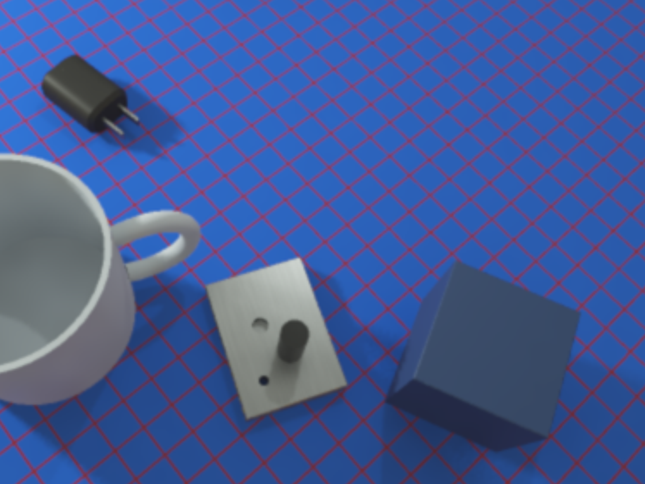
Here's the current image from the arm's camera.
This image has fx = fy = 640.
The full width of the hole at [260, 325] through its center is 9 mm.
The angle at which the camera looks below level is 65°.
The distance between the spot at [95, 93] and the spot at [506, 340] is 260 mm.
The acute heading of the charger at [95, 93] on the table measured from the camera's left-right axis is 38°.
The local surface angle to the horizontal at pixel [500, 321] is 0°.
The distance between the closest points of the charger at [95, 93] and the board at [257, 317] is 104 mm.
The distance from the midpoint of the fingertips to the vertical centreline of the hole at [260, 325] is 106 mm.
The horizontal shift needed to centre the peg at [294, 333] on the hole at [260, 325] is 20 mm.
